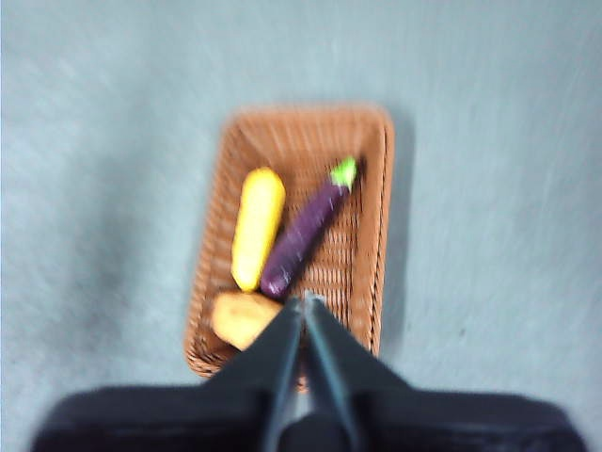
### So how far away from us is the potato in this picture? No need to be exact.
about 41 centimetres

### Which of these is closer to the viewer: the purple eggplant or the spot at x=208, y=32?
the purple eggplant

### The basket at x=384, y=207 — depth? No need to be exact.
about 42 centimetres

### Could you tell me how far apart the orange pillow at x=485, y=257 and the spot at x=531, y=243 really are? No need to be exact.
not found

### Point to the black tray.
black tray not visible

